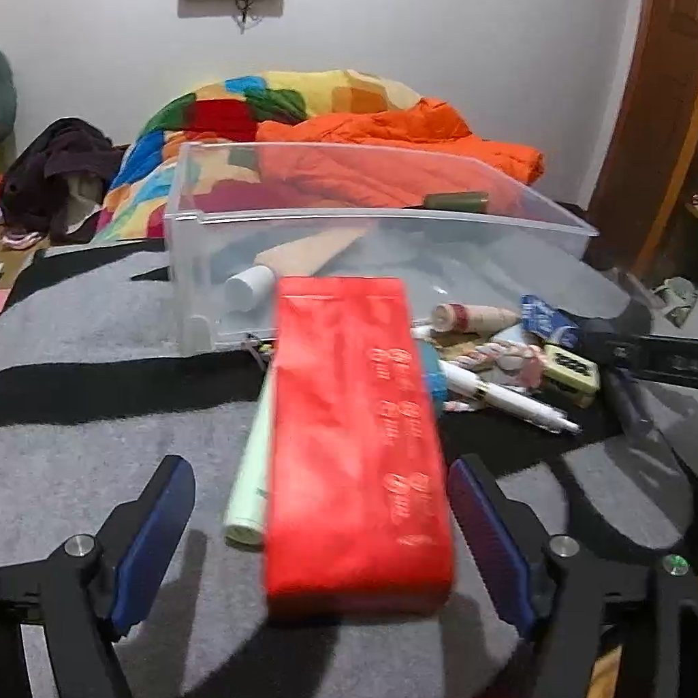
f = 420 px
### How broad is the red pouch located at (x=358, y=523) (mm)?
Best guess: 52 millimeters.

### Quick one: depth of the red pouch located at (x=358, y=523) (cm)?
Roughly 11.1 centimeters.

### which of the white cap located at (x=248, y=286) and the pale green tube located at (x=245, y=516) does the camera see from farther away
The white cap is deeper.

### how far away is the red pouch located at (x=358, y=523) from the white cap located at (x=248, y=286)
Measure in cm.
12.3 centimeters

